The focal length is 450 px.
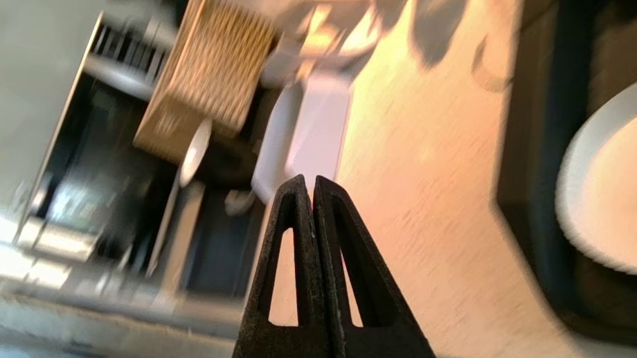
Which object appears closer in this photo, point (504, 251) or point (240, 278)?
point (504, 251)

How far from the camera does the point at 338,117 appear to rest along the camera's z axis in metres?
0.55

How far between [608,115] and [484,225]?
100 mm

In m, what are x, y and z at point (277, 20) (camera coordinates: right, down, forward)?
(-0.071, -0.262, 0.752)

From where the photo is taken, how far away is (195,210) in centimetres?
89.7

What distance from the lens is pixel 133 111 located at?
100.7 cm

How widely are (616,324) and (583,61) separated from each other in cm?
17.1

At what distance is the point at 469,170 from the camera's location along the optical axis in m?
0.36

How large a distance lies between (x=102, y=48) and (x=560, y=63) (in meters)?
0.94

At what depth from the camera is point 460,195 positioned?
35.6 cm

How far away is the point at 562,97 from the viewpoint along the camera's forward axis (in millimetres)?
306

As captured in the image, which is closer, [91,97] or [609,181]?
[609,181]

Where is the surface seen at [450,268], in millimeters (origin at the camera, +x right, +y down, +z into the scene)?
(95, 65, 336)

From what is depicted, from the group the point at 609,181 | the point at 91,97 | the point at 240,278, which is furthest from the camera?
the point at 91,97

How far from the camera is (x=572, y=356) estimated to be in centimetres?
25.4

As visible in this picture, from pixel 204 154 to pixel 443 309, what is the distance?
42.1 centimetres

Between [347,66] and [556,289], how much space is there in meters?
0.38

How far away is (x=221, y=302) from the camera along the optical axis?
653 millimetres

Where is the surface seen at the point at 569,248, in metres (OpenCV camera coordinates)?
(0.144, 0.041, 0.272)

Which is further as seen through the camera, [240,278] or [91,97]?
[91,97]

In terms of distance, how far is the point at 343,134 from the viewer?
536 mm

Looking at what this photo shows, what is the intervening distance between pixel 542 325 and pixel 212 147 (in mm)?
483

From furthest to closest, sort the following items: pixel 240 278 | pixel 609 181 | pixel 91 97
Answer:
pixel 91 97 > pixel 240 278 > pixel 609 181
